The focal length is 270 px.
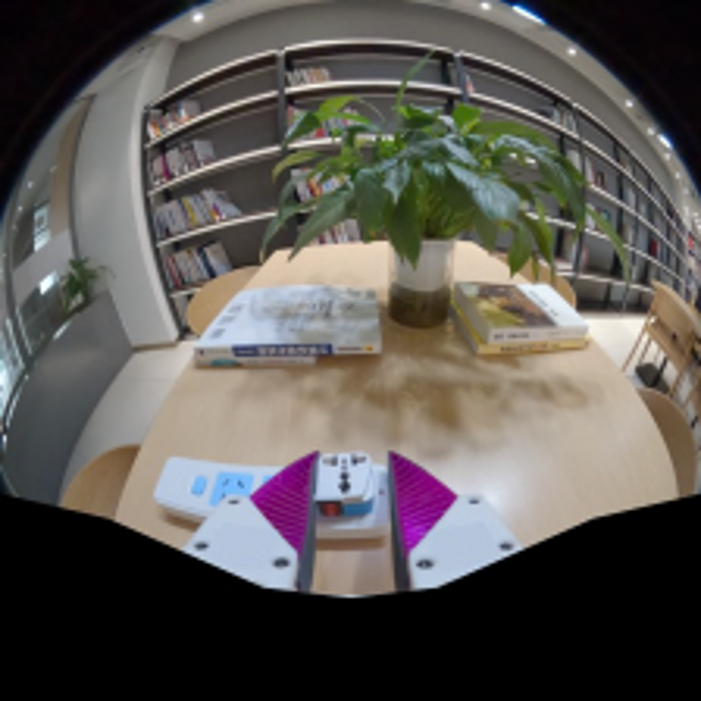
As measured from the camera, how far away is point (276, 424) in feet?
0.895

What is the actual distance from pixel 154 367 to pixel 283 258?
1.671 m

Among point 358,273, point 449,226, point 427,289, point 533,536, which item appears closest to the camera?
point 533,536

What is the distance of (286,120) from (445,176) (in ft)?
5.084

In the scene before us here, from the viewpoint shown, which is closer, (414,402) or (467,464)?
(467,464)

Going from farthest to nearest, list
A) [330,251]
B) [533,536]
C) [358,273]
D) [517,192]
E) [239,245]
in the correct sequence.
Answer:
[239,245]
[330,251]
[358,273]
[517,192]
[533,536]

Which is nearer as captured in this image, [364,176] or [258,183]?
[364,176]

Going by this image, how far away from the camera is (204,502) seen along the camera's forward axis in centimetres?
16.7

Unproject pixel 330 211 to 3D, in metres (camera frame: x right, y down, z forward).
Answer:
(-0.023, -0.155, 0.278)

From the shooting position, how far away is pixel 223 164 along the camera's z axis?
4.115 feet

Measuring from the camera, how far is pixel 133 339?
1.877 metres

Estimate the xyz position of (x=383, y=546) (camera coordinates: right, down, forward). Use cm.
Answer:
(2.4, 14.7, 16.4)

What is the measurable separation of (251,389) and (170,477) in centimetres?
15.6

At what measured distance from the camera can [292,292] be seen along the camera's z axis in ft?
1.505

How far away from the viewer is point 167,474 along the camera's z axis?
7.22 inches

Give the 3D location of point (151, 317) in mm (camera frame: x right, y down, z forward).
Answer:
(-1603, -257, 1758)

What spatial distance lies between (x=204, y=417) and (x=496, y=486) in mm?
313

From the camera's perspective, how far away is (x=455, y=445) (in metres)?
0.233

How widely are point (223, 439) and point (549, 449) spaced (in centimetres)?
33.8

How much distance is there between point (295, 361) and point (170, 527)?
10.07 inches

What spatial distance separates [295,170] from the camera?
4.838 ft

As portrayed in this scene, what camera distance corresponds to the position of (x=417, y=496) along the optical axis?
0.342 ft

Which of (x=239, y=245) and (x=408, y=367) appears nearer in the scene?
(x=408, y=367)
